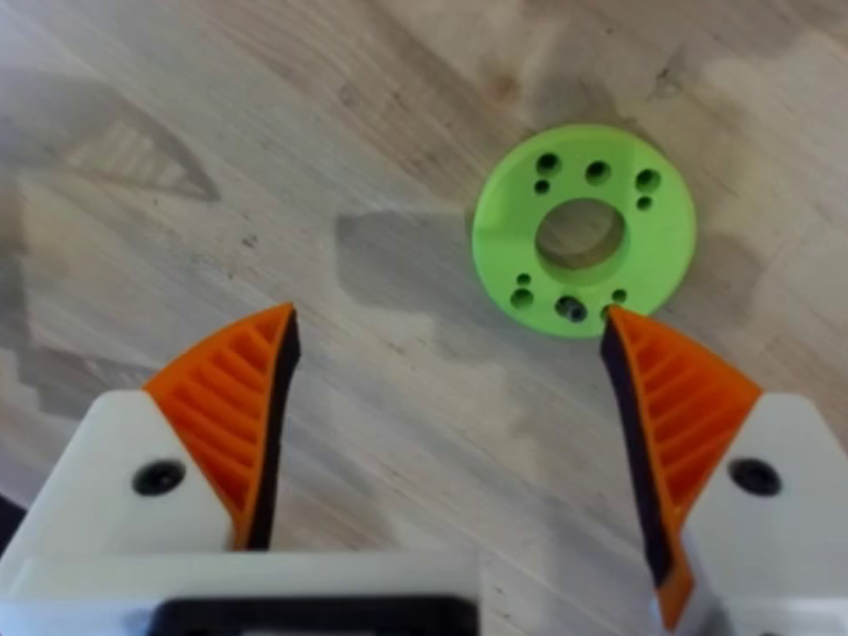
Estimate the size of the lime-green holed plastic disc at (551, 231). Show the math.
Physical span ≈ 9.1 cm
Opposite edges: (472, 231), (695, 231)
Span in pixels = 695 − 472 = 223 px
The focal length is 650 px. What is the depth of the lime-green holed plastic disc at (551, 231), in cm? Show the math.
Depth = focal length × physical span / span in pixels = 650 × 9.1 / 223 = 26.5 cm
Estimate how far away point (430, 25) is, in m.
0.256
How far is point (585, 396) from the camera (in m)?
0.322
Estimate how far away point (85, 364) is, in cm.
34.3
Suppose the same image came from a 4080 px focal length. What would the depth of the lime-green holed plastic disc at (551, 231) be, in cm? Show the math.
Depth = focal length × physical span / span in pixels = 4080 × 9.1 / 223 = 166.5 cm
